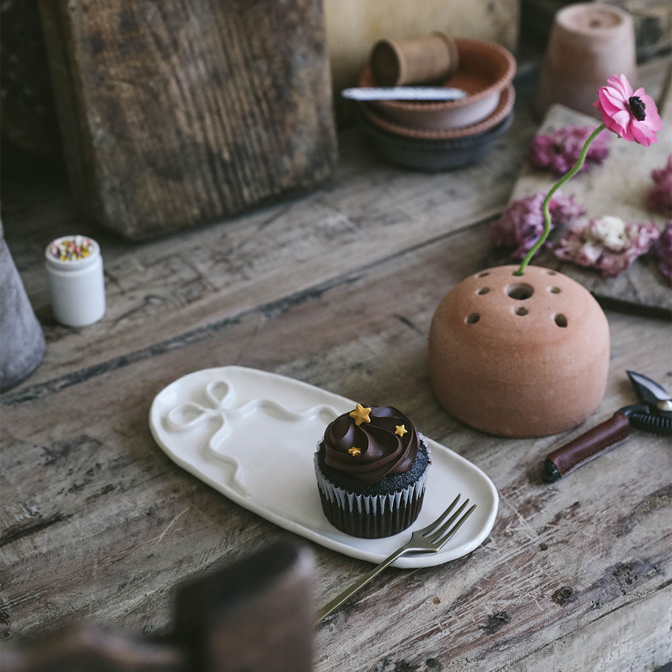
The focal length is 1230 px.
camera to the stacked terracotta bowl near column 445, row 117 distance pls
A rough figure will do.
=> 99 cm from the camera.
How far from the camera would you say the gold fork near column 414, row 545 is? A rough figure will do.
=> I'd estimate 70 cm.
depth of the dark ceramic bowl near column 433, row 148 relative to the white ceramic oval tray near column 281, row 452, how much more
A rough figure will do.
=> About 24 cm.
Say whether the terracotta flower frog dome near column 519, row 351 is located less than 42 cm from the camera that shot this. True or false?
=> false
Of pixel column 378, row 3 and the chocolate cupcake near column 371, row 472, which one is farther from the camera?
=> Pixel column 378, row 3 is the more distant one.
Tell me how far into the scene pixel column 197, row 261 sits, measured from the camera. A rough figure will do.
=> Maybe 94 cm.
